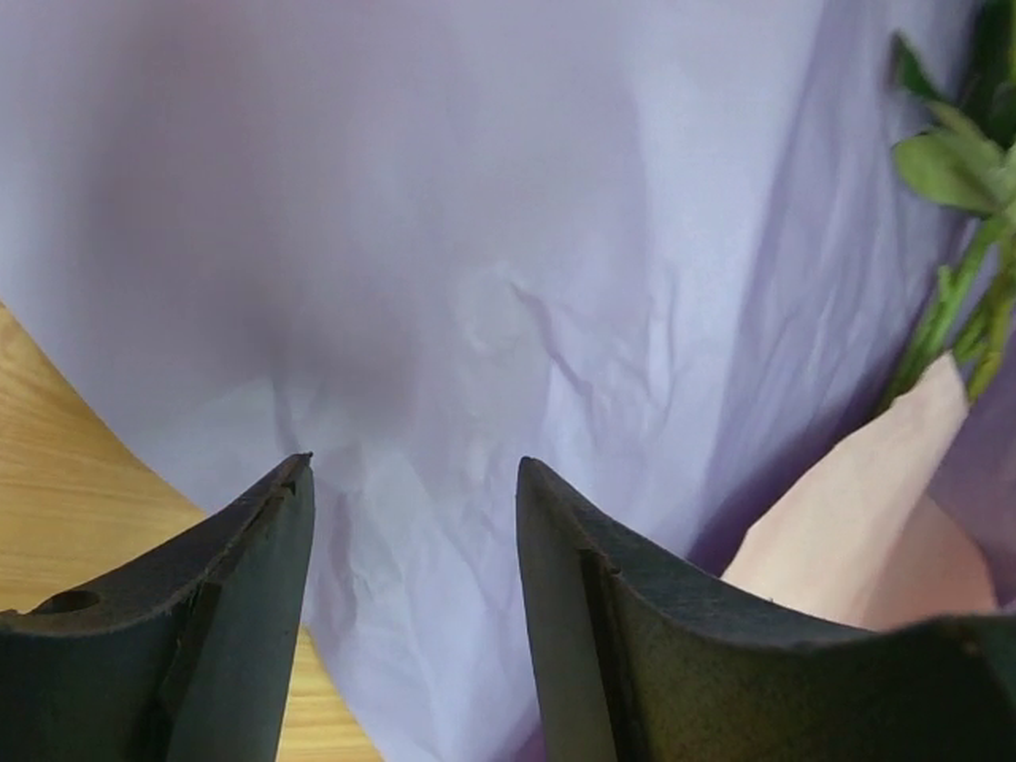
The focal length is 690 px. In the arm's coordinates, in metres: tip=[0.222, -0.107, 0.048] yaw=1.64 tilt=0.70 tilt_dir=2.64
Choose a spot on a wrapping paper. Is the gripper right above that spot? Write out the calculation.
Wrapping paper: pixel (427, 238)
Spot straight below the gripper: (343, 403)
Error right in the image ~ 0.024 m
Error up in the image ~ 0.044 m
Image right, in the arm's axes = (cos(yaw), sin(yaw)) = (cos(1.64), sin(1.64)) = (-0.069, 0.998)
Image up, in the arm's axes = (-sin(yaw), cos(yaw)) = (-0.998, -0.069)
Move = error right * image right + error up * image up = 0.024 * (-0.069, 0.998) + 0.044 * (-0.998, -0.069) = (-0.046, 0.021) m
New position = tip + move = (0.222, -0.107) + (-0.046, 0.021) = (0.176, -0.086) m
Distance to move = sqrt((-0.046)**2 + 0.021**2) = 0.051 m
Lined up (within 0.02 m)? 0.051 >= 0.02, so no
